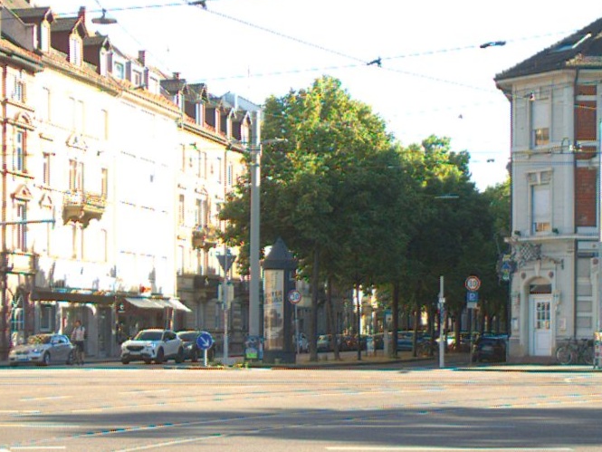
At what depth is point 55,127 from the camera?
7907 centimetres

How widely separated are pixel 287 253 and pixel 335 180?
18.4ft

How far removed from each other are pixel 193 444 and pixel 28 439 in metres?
2.01

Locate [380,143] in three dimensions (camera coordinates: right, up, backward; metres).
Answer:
(3.81, 3.74, -70.30)

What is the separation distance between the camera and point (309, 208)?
2606 inches

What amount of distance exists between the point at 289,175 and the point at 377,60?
43.9 metres

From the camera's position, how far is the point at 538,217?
196ft

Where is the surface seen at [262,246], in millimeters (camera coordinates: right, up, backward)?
(-1877, -990, -71676)

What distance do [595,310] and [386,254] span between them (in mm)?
18963

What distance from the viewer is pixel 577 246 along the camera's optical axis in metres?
58.1

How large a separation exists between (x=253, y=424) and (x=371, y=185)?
4998 cm

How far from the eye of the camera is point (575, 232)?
190 feet

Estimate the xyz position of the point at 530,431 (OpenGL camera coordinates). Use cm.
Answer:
(302, -258, -1920)

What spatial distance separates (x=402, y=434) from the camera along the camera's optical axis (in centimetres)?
1864

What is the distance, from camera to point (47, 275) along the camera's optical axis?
77.3m

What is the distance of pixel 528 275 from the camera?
59525 mm

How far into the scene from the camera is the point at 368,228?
68.6m

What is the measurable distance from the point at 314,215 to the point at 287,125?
4654 millimetres
